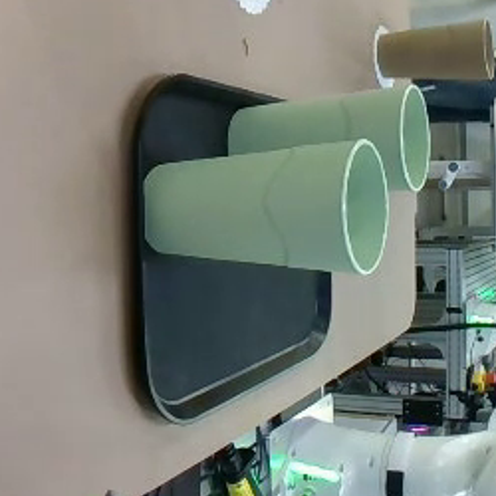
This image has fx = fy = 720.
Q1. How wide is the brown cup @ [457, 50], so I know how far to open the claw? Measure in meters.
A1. 0.070 m

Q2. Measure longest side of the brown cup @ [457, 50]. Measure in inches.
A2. 6.5 in

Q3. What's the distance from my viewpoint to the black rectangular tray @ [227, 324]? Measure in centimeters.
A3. 61.9 cm

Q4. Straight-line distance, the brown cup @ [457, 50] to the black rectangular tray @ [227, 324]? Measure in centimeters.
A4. 53.9 cm

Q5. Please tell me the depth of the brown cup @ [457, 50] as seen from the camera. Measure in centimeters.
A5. 95.6 cm

